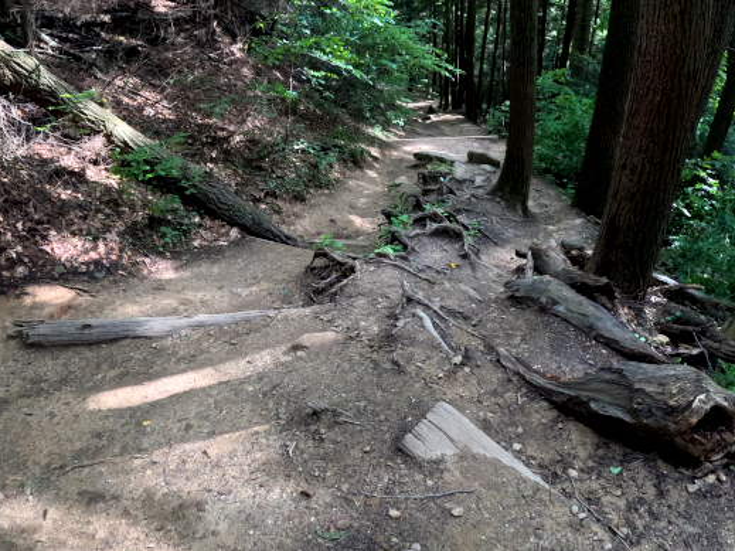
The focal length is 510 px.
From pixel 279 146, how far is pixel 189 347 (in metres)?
6.37

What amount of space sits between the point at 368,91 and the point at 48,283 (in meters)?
10.8

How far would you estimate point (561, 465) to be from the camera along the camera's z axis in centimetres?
336

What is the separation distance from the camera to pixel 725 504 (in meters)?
3.10

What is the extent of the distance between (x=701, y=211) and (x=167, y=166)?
8407mm

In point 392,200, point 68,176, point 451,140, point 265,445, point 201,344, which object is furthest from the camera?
point 451,140

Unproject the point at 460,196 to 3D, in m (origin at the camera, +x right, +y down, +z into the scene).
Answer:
(1.71, -1.46, 9.54)

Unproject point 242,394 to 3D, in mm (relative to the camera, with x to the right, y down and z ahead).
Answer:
(-998, 950, 4033)

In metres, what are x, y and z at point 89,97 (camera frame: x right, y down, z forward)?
(-4.42, -2.84, 7.92)

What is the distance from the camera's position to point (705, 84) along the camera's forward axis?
520cm

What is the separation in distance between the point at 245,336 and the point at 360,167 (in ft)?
26.7

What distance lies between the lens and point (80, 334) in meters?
5.00

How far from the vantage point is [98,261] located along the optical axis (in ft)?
21.5

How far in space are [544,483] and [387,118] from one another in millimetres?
14567

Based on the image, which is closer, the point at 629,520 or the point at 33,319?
the point at 629,520

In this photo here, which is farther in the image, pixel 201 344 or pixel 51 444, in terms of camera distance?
pixel 201 344

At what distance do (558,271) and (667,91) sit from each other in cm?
205

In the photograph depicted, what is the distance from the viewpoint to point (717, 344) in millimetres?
4900

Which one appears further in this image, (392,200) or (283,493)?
(392,200)

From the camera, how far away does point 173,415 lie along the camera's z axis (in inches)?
153

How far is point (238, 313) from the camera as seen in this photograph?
5.45 metres

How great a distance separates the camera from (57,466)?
341 cm

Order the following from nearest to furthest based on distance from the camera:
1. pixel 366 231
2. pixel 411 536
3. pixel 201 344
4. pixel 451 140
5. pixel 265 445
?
pixel 411 536
pixel 265 445
pixel 201 344
pixel 366 231
pixel 451 140
